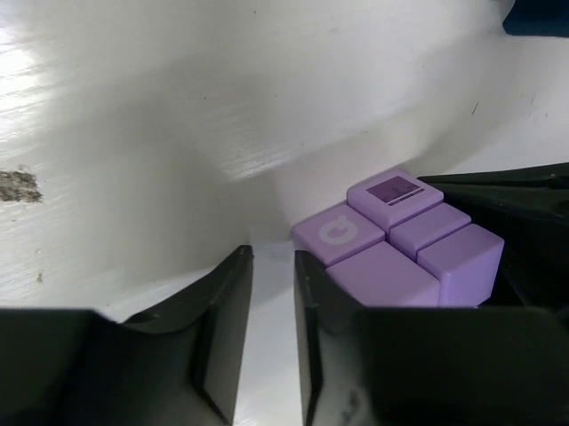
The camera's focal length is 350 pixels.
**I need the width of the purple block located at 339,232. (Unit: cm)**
approx. 3.0 cm

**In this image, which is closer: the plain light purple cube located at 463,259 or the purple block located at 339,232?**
the plain light purple cube

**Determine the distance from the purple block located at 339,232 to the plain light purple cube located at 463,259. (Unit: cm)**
approx. 4.7 cm

